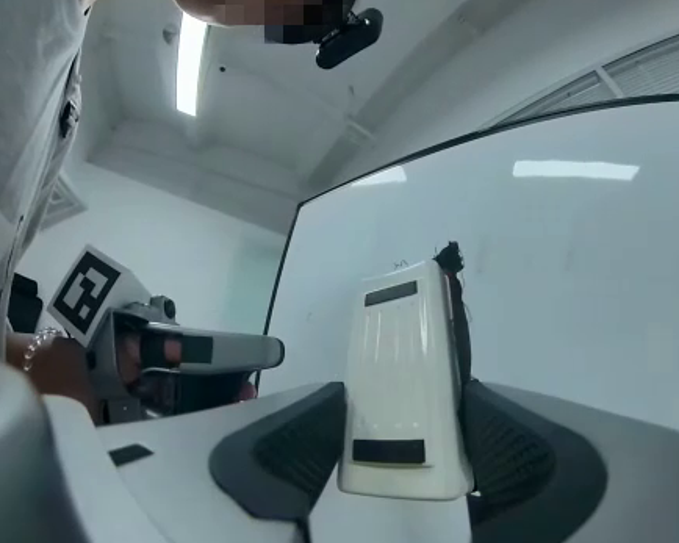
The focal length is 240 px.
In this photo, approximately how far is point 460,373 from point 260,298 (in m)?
2.85

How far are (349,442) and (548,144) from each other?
1.534 ft

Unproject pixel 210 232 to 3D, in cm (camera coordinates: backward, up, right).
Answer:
(-265.3, 43.2, -147.7)

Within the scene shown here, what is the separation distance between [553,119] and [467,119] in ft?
3.71

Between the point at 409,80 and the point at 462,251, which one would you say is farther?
the point at 409,80

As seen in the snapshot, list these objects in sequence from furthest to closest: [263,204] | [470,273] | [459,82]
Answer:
1. [263,204]
2. [459,82]
3. [470,273]

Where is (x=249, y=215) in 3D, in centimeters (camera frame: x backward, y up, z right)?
(-289.3, 67.3, -110.9)

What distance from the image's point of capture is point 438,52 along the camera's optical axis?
4.761 feet

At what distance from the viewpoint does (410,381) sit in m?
0.09

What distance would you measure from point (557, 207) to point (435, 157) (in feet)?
0.89

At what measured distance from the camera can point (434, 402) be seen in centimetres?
7.9

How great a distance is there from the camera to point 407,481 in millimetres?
68

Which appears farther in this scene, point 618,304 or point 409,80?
point 409,80

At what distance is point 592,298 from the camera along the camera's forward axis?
0.572 ft

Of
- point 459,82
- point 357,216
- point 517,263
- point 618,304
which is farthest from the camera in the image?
point 459,82

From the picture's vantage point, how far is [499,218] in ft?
0.97

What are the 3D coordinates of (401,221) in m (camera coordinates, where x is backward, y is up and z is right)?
(-0.440, 0.098, 0.117)

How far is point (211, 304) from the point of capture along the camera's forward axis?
8.253 ft

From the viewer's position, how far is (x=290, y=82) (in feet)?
6.47

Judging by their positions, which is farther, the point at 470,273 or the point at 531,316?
the point at 470,273

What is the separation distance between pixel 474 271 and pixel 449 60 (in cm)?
222.2

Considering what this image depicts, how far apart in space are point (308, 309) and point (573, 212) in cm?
54.0

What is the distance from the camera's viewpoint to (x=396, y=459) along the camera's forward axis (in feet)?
0.24
